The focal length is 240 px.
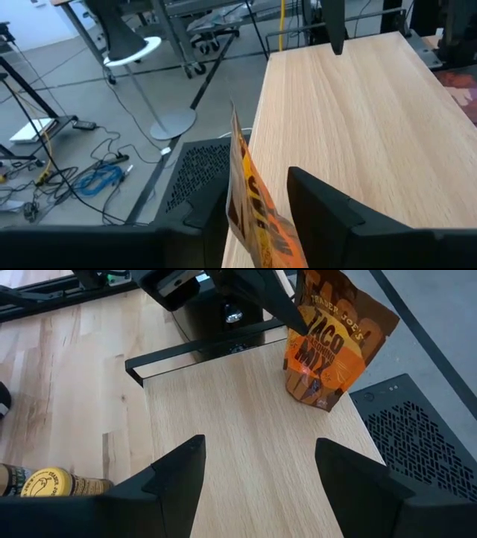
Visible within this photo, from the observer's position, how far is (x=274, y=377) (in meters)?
0.25

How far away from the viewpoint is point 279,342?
10.49 inches

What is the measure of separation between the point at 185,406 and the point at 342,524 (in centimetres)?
18.8

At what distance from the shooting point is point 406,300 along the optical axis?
141.3 cm

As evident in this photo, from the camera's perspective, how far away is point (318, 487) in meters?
0.20

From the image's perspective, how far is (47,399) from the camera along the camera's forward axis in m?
0.44

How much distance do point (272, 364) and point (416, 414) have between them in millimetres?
465

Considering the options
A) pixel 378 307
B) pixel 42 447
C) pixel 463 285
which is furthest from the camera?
pixel 463 285

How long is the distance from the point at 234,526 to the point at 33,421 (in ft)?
1.40

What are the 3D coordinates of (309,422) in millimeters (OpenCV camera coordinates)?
(65, 15, 227)

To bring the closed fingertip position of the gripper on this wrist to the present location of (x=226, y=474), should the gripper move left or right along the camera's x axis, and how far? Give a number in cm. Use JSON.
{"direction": "left", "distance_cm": 2.3}

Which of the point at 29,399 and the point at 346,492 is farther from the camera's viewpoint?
the point at 29,399

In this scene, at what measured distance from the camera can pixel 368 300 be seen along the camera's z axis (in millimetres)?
130

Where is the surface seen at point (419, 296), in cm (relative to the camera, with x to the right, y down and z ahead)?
(105.8, -64.8, 141.4)

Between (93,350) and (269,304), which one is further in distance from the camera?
(93,350)

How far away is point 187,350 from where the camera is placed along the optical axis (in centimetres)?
23.1

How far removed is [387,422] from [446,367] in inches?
39.31

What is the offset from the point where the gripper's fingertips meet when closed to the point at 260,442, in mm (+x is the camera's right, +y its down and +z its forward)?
(8, 15, 114)

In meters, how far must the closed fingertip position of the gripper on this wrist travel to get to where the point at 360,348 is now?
0.10

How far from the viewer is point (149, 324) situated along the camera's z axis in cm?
49.1

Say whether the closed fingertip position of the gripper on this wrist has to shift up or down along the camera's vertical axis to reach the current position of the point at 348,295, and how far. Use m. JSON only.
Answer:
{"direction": "up", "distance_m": 0.083}

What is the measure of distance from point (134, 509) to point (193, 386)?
0.21 meters

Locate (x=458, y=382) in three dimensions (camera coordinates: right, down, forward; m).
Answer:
(1.065, -0.114, 1.168)

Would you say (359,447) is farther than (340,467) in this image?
Yes

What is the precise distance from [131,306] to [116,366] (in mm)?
154

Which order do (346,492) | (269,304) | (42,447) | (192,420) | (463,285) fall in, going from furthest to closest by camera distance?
(463,285) → (42,447) → (192,420) → (269,304) → (346,492)

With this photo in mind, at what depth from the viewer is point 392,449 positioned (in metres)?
0.52
